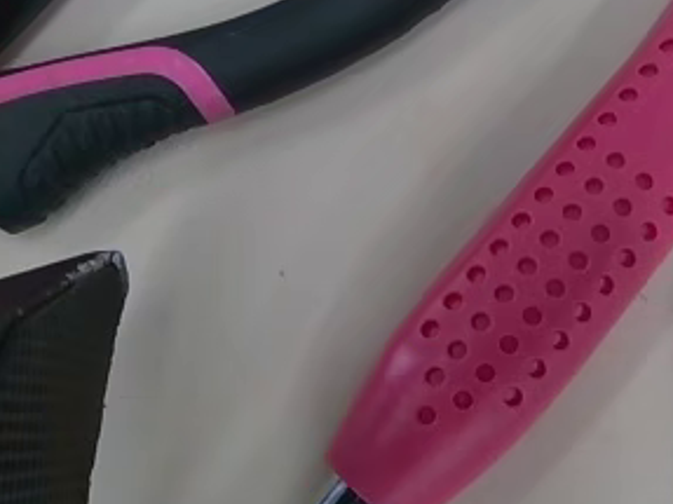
> Tell me how far into the scene point column 256, row 38 sits, measured from the camera. Give it in centimeters. Tell me briefly.
Its depth is about 12.8 centimetres.
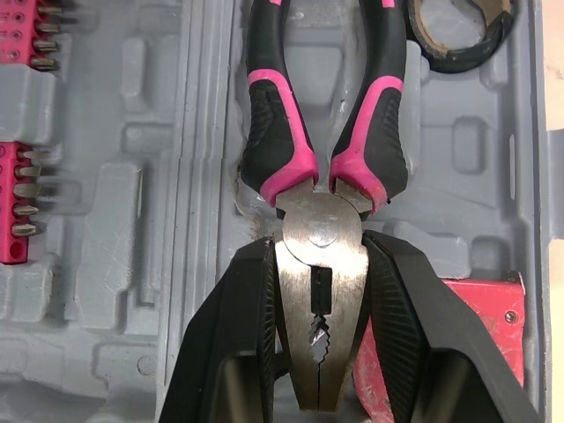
> Tell me how far into the scene point column 537, row 81 sits, measured from the camera. Give it in centimeters. Tell me briefly.
Its depth is about 13.3 centimetres.
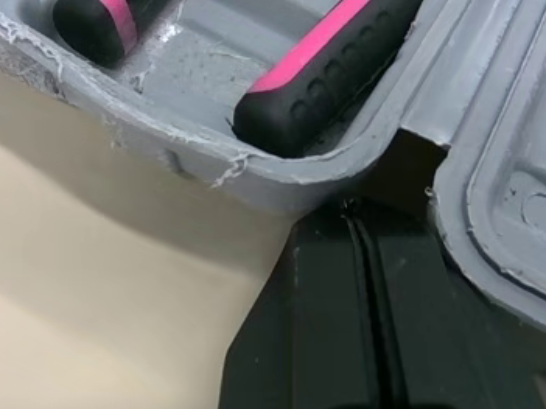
> Tell me how far into the scene point column 344, row 286 sits, measured from the camera. Give it in centimeters. Tell me briefly.
Its depth is about 6.6 centimetres.
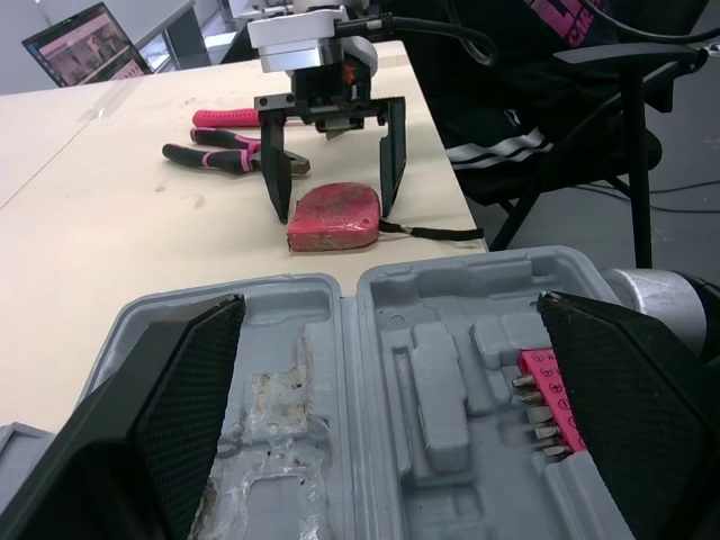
> Tell me how far into the scene point column 554, row 462 sits, measured from the camera. Give it in centimeters. Tell me briefly.
Its depth is about 15.9 centimetres.
